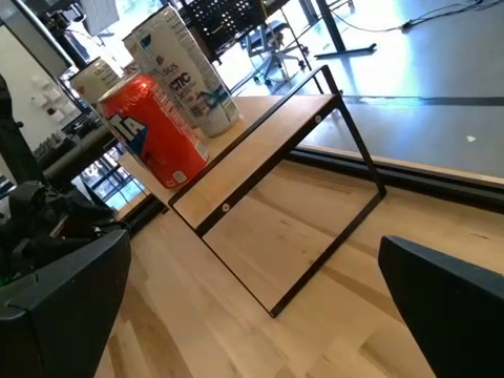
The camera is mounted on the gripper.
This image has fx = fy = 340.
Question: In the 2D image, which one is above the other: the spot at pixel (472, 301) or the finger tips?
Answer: the finger tips

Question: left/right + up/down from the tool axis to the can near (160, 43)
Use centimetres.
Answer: 8.9 cm to the left and 7.5 cm up

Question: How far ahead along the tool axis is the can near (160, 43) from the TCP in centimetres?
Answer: about 31.4 cm

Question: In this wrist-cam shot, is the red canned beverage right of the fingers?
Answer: nope

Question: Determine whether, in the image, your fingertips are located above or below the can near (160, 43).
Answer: below

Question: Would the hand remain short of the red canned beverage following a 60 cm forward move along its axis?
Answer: nope

